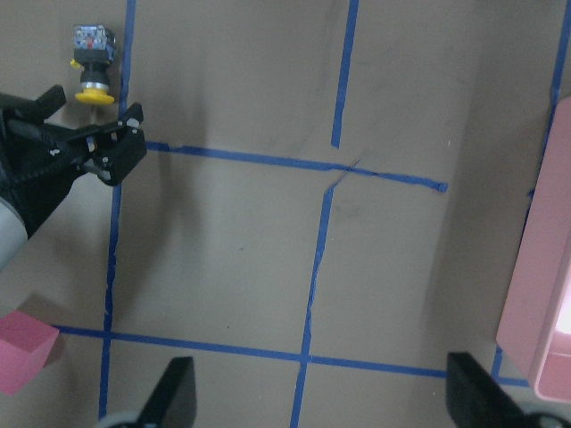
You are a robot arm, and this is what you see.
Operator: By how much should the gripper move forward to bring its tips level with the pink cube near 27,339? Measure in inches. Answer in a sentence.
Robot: The approach depth from the fingertips to the pink cube near 27,339 is about 11.8 in.
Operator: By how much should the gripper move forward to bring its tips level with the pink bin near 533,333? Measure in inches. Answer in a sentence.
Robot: Along the tool axis, the pink bin near 533,333 sits beyond the tool tip by 10.2 in.
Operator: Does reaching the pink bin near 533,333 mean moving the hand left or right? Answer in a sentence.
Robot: To center on the pink bin near 533,333, the arm must translate right.
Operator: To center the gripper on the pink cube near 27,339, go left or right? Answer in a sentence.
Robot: Measured against the claw, the pink cube near 27,339 lies left.
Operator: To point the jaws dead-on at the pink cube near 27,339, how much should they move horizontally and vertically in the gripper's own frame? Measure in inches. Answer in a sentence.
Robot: The in-plane displacement from the gripper axis to the pink cube near 27,339 amounts to 12.2 in to the left and 4.7 in down.
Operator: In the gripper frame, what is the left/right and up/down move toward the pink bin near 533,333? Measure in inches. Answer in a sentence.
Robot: To center the pink bin near 533,333 on the tool axis, the gripper moves 9.6 in to the right and 3.8 in down.
